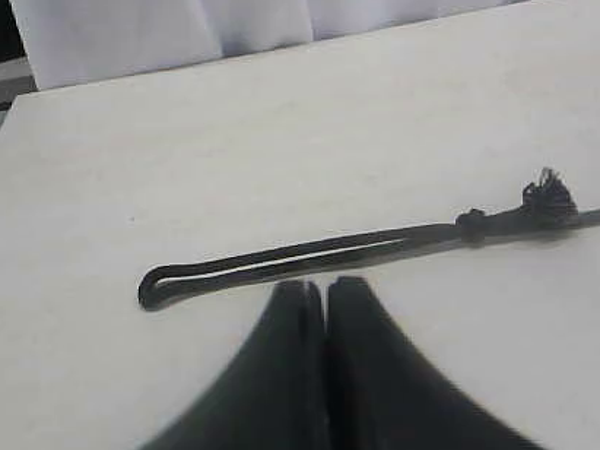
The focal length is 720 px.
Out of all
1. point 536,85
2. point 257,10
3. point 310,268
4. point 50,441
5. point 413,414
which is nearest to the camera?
point 413,414

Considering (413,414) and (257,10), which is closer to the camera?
(413,414)

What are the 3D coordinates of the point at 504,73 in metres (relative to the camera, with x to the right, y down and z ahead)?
(0.166, -0.122, 0.572)

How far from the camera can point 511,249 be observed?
40.9 cm

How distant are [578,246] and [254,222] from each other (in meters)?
0.197

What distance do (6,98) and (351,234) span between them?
486 millimetres

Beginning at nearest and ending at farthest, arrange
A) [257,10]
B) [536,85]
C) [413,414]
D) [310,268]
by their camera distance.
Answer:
[413,414]
[310,268]
[536,85]
[257,10]

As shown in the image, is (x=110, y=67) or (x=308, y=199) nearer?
(x=308, y=199)

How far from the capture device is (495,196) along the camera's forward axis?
448mm

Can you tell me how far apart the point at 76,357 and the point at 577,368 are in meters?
0.256

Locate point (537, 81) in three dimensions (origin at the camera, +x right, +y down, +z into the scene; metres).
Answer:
(0.186, -0.113, 0.553)

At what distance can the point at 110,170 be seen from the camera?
54.7cm

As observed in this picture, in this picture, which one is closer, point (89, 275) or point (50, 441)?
point (50, 441)

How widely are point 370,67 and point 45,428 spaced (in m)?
0.390

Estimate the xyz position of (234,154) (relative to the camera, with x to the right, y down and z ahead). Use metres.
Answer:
(-0.049, -0.053, 0.537)

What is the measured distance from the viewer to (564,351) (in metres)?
0.348

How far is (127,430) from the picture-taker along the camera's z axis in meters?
0.355

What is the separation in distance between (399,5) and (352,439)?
0.641m

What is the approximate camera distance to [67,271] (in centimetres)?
45.8

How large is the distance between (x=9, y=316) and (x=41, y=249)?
0.060 meters

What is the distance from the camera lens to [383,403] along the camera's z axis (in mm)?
78

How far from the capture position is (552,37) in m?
0.609

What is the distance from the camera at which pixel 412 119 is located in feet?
1.769
